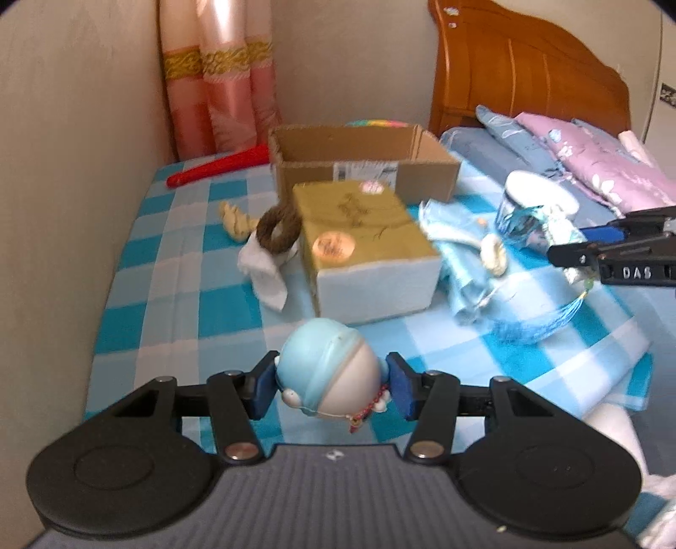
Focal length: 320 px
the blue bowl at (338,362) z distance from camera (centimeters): No blue bowl in this image
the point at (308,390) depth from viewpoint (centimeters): 12
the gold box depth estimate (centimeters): 22
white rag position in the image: (266,270)
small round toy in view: Yes
